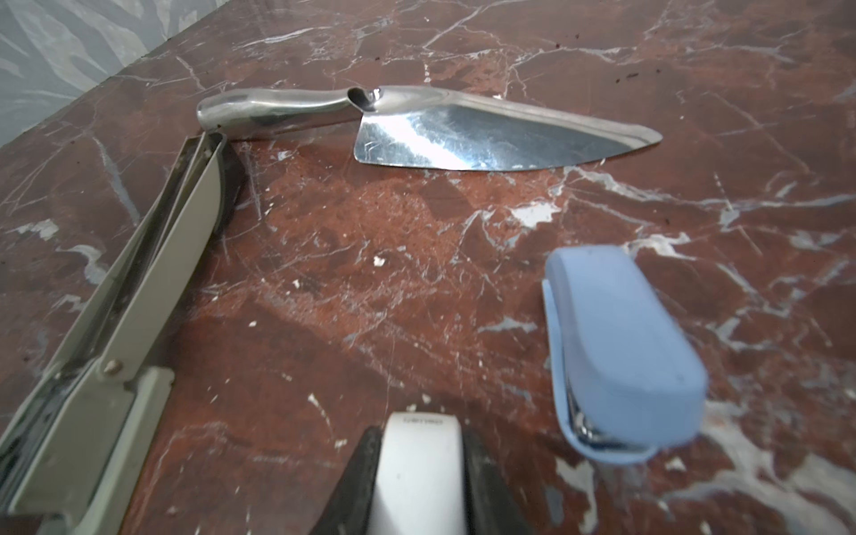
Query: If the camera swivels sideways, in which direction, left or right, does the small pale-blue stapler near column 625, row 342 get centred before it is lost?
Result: right
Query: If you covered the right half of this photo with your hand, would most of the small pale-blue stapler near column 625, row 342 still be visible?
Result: no
